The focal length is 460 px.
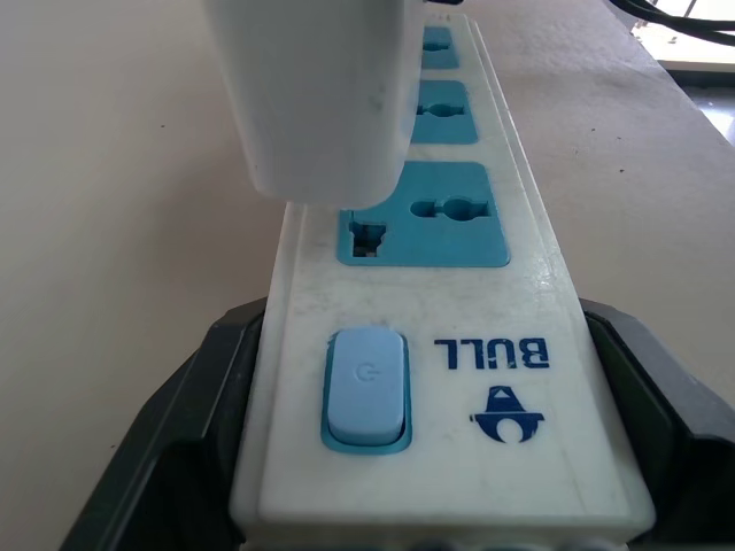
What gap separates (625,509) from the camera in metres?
0.061

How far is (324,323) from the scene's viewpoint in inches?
3.09

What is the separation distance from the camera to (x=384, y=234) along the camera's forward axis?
93 millimetres

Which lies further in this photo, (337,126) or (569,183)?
(569,183)

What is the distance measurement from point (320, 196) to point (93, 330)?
0.081m

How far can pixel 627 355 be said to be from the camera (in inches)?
2.79

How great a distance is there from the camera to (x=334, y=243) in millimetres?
90

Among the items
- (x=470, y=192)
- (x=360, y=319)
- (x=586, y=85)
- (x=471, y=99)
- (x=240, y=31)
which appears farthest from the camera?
(x=586, y=85)

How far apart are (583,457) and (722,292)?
0.092 m

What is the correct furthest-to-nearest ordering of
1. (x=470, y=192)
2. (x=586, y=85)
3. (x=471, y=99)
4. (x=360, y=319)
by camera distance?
(x=586, y=85)
(x=471, y=99)
(x=470, y=192)
(x=360, y=319)

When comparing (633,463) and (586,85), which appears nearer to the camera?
(633,463)

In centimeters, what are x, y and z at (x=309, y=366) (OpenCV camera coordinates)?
(-0.9, 1.4, 7.3)

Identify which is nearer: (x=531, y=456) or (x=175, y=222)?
(x=531, y=456)

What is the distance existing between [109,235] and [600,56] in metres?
0.230

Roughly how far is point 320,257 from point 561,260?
0.154 feet

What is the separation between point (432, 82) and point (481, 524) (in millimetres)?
120

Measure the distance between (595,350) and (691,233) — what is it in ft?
0.307

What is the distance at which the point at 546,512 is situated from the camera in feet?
0.198

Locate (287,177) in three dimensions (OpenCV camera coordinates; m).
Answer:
(-0.011, -0.014, 0.064)

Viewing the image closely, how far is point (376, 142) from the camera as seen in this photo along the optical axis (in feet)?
0.205

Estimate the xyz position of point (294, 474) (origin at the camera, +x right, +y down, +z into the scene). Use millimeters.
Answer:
(-10, 28, 63)

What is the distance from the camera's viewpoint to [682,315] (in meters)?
0.118

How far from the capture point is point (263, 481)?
0.205ft
